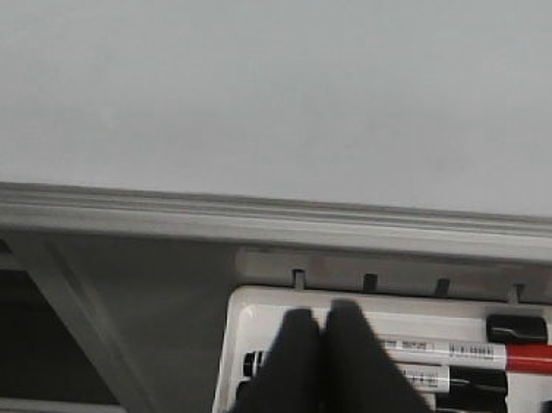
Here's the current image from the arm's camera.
Is pixel (x=71, y=176) less than 130 millimetres away from where the picture was taken? Write 1 for yes and 0 for no. 0
What's the camera's distance to pixel (x=491, y=406)? Pixel (x=491, y=406) sits about 378 millimetres away.
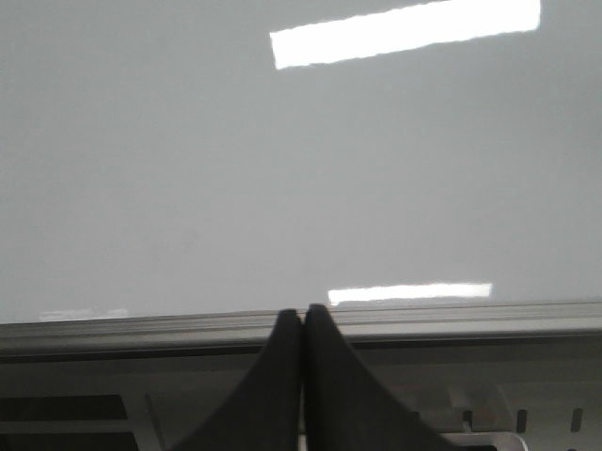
Is pixel (x=145, y=76) less than 520 millimetres away from where the picture was taken? Write 1 for yes and 0 for no. 1
What's the camera's distance to pixel (x=357, y=362)? Pixel (x=357, y=362) sits about 86 millimetres away.
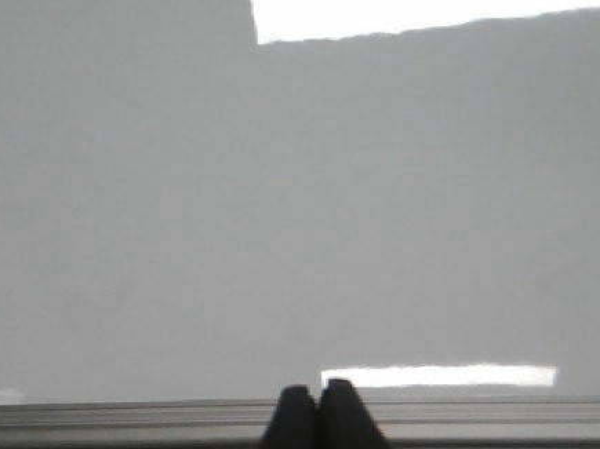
Is pixel (x=508, y=433) less than 100 millimetres away from where the picture was taken? Write 1 for yes and 0 for no. 0
What's the camera's distance to pixel (x=411, y=289)? Pixel (x=411, y=289) sits about 299 millimetres away.
